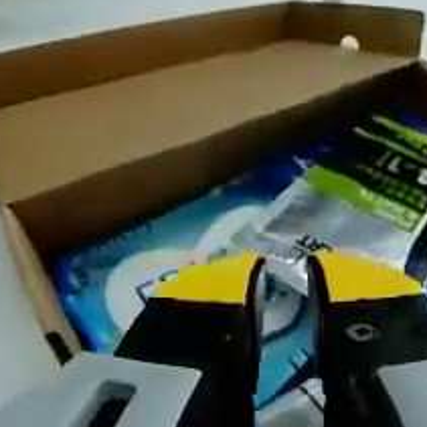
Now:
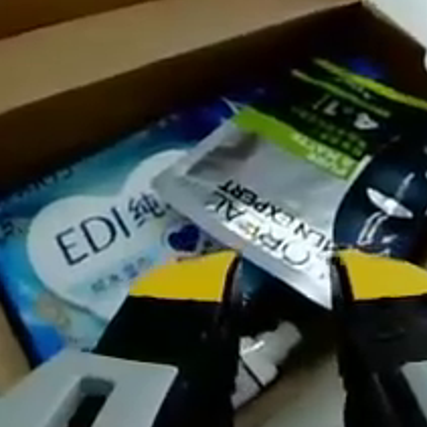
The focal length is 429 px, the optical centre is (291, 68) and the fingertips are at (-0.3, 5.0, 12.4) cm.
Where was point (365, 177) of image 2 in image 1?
out of view
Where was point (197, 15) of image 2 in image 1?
[260, 73]
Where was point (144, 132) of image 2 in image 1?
[219, 189]
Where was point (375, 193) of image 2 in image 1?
out of view
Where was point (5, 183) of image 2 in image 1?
[83, 236]
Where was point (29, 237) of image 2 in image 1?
[107, 289]
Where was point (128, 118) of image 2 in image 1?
[203, 175]
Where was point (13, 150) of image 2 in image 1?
[92, 206]
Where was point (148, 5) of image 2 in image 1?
[211, 61]
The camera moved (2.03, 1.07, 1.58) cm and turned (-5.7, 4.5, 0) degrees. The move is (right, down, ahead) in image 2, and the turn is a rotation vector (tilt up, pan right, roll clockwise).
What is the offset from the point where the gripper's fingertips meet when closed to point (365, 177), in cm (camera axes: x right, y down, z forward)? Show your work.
Match in image 1: out of view, so can't triangulate
Depth by eye ≈ 21.4 cm
Right of the camera ≈ 3.8 cm
Down from the camera ≈ 5.6 cm
From the fingertips = (right, down, depth) - fingertips = (3.8, 5.6, 21.4) - (-0.3, 5.0, 12.4) = (4.1, 0.6, 9.0) cm
Between the fingers? no
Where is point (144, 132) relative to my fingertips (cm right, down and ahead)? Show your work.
Match in image 1: (219, 189)
Lens distortion: too large to triangulate
Depth by eye ≈ 22.2 cm
Right of the camera ≈ -8.0 cm
Down from the camera ≈ 3.5 cm
From the fingertips = (right, down, depth) - fingertips = (-8.0, 3.5, 22.2) - (-0.3, 5.0, 12.4) = (-7.7, -1.5, 9.8) cm
Between the fingers? no
